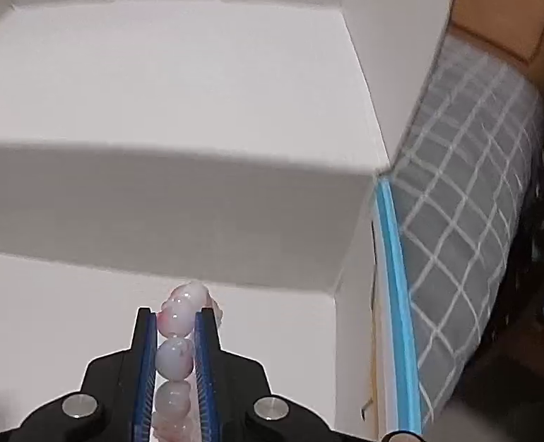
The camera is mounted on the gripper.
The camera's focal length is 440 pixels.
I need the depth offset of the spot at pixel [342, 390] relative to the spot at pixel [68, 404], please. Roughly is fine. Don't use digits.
nineteen centimetres
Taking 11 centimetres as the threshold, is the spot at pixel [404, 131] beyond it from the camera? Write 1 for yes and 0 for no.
1
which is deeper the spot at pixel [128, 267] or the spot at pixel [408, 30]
the spot at pixel [128, 267]
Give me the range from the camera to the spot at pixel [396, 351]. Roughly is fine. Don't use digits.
seventeen centimetres
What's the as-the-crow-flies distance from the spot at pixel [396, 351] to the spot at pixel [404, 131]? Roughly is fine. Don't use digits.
eleven centimetres
